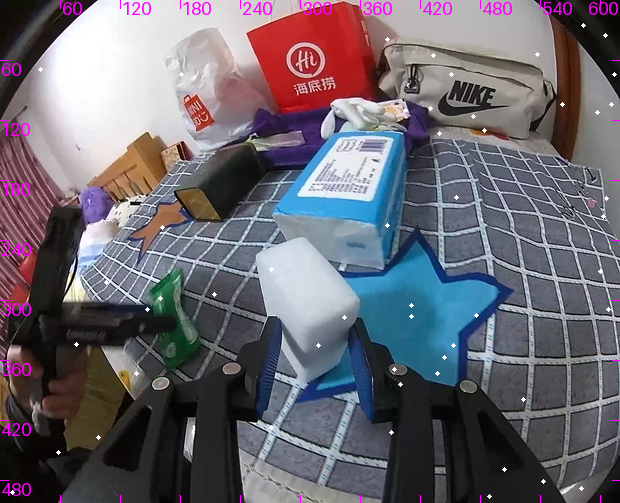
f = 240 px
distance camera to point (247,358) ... 84 mm
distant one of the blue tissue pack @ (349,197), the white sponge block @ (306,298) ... The blue tissue pack
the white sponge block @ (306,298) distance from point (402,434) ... 66 mm
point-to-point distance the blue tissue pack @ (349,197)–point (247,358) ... 134 mm
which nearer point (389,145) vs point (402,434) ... Point (402,434)
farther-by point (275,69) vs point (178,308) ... 172 mm
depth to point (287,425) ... 131 mm
